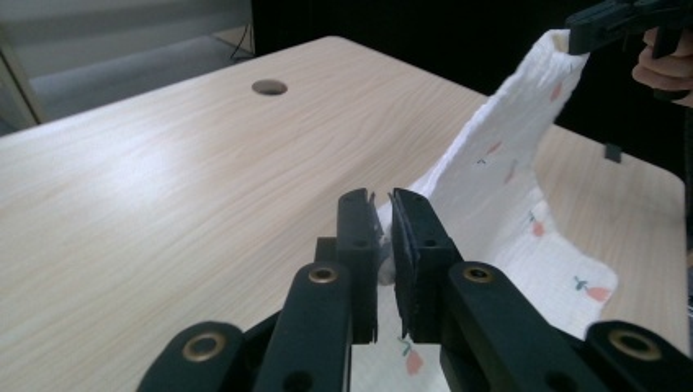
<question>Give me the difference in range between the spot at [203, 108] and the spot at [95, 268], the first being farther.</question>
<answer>Approx. 6.9 inches</answer>
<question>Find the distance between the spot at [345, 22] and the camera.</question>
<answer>Approx. 40.2 inches</answer>
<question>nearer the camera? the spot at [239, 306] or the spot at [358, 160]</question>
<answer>The spot at [239, 306]</answer>
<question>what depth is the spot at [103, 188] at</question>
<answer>Approx. 12.7 inches</answer>
